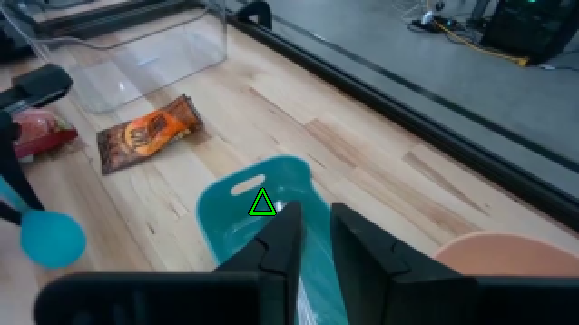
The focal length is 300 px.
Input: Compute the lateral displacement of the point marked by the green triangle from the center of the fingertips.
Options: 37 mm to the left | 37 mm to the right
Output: 37 mm to the left
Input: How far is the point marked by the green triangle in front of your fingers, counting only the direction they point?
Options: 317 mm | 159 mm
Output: 159 mm
